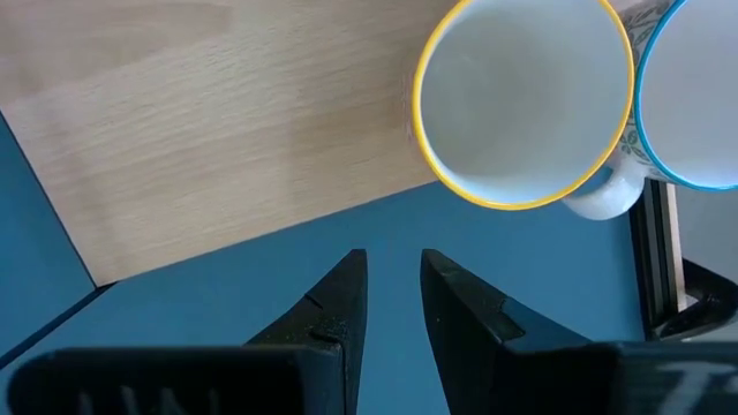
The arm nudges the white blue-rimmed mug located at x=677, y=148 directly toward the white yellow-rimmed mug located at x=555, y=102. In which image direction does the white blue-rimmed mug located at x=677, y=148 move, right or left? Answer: Left.
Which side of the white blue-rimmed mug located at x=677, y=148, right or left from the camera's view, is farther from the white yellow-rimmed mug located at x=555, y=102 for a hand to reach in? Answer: Right.
